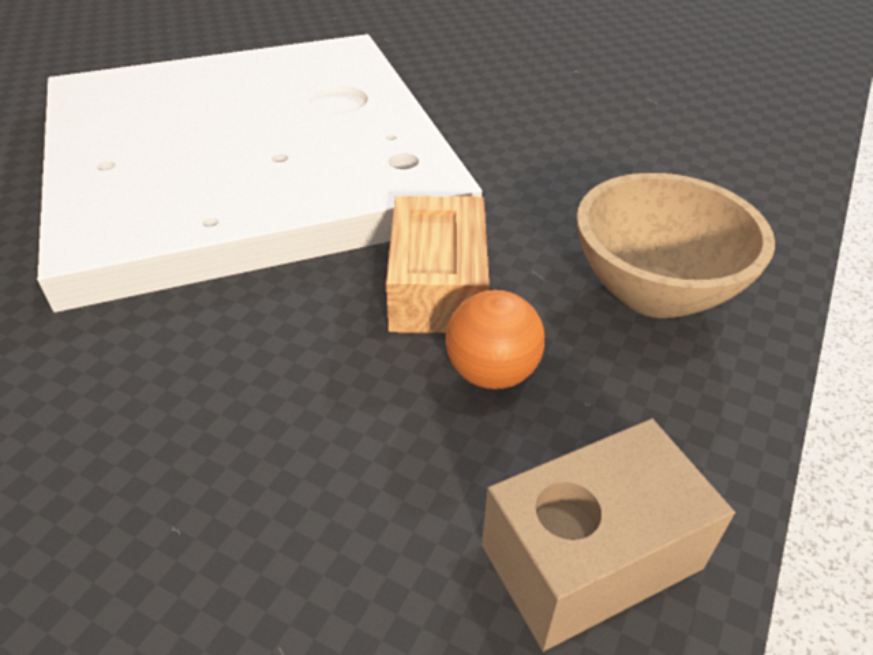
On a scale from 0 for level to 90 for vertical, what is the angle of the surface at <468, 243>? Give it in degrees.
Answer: 0
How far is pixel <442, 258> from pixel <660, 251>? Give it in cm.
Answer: 11.1
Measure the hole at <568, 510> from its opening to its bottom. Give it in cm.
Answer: 1.1
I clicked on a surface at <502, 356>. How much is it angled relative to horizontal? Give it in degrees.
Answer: 65
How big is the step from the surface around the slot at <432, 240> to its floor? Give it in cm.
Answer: 0.4
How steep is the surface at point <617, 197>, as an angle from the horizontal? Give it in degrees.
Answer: 74
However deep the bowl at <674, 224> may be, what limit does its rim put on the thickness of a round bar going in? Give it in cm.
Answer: 7.4
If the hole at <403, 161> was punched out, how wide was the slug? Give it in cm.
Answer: 1.7
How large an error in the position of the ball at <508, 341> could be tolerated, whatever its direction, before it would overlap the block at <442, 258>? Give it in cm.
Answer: 0.4
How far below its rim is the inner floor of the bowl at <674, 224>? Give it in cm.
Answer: 3.6
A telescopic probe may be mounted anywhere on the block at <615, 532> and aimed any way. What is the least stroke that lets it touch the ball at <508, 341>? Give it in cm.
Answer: 4.9
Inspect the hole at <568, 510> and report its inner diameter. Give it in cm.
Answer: 2.0
